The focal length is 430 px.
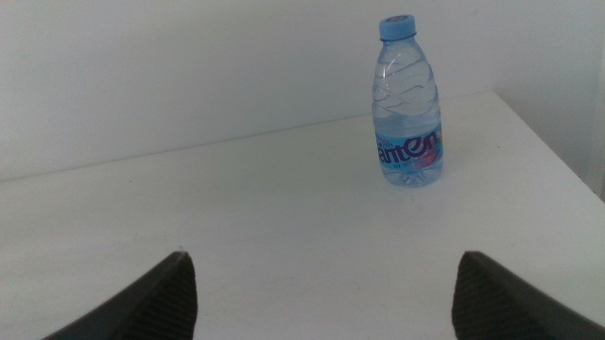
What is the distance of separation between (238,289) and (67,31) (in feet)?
1.478

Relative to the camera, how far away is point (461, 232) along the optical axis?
0.366m

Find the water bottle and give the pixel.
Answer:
[407, 104]

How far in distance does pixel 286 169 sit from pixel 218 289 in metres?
0.198

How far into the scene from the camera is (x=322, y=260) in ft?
1.233

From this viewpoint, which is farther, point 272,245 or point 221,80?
point 221,80

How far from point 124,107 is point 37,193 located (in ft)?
0.553

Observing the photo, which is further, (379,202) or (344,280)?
(379,202)

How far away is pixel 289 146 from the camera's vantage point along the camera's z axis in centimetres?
58.3

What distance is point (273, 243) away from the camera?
0.411 m

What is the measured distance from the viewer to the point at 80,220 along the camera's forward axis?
20.31 inches

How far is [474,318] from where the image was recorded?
10.6cm

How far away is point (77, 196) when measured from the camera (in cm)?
57.0

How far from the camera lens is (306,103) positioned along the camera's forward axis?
0.628 meters

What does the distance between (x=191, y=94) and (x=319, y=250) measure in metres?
0.351

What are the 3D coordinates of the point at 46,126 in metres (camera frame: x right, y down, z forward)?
(-0.395, -0.066, 0.665)

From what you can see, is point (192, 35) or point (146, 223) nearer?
point (146, 223)

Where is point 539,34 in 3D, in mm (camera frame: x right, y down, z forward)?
(309, -176, 560)
